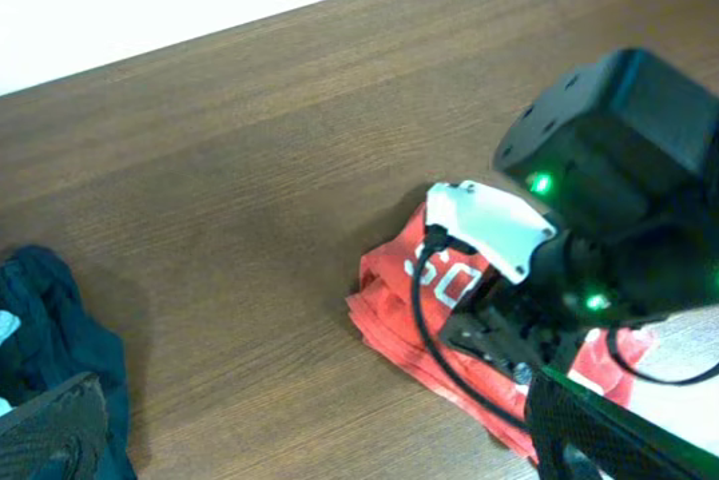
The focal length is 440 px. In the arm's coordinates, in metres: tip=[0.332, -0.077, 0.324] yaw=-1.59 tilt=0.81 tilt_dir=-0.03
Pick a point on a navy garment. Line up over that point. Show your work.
Navy garment: pixel (60, 345)
Where the gripper would land: (311, 399)
Offset right in the image ≈ -0.223 m
Offset up in the image ≈ 0.041 m
Image right, in the arm's axes = (cos(yaw), sin(yaw)) = (cos(-1.59), sin(-1.59)) = (-0.019, -1.000)
Image up, in the arm's axes = (-sin(yaw), cos(yaw)) = (1.000, -0.019)
Move = offset right × image right + offset up × image up = -0.223 × (-0.019, -1.000) + 0.041 × (1.000, -0.019) = (0.045, 0.222) m
Goal = tip + move = (0.332, -0.077) + (0.045, 0.222) = (0.377, 0.145) m
Distance to move = √(0.045² + 0.222²) = 0.227 m
Already lined up (within 0.02 m)? 0.227 ≥ 0.02, so no
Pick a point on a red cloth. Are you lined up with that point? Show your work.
Red cloth: pixel (381, 313)
Where the gripper would land: (311, 399)
Offset right in the image ≈ 0.066 m
Offset up in the image ≈ 0.078 m
Image right, in the arm's axes = (cos(yaw), sin(yaw)) = (cos(-1.59), sin(-1.59)) = (-0.019, -1.000)
Image up, in the arm's axes = (-sin(yaw), cos(yaw)) = (1.000, -0.019)
Move = offset right × image right + offset up × image up = 0.066 × (-0.019, -1.000) + 0.078 × (1.000, -0.019) = (0.077, -0.067) m
Goal = tip + move = (0.332, -0.077) + (0.077, -0.067) = (0.409, -0.144) m
Distance to move = √(0.077² + (-0.067)²) = 0.102 m
Lined up (within 0.02 m)? 0.102 ≥ 0.02, so no
